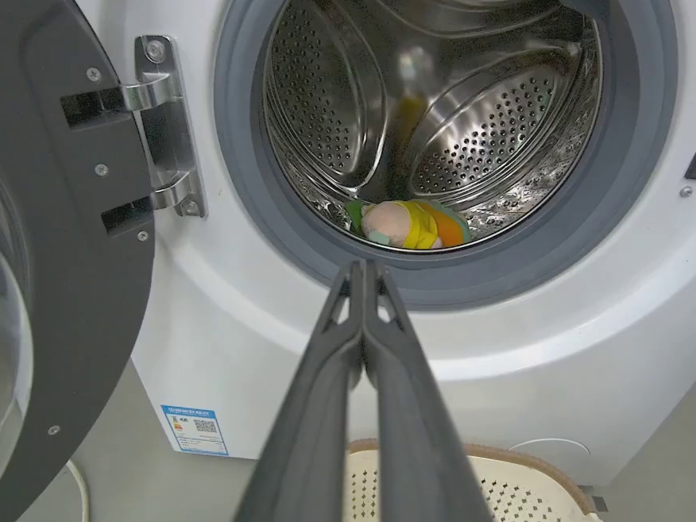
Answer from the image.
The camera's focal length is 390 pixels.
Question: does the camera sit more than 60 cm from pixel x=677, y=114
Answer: No.

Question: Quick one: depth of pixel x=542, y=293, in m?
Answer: Around 0.36 m.

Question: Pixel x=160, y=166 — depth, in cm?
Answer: Around 32 cm.

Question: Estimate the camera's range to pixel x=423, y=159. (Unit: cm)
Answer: Around 70 cm.

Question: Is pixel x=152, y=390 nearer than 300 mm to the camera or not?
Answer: No.

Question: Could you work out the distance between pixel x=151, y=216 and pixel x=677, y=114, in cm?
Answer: Around 39 cm.

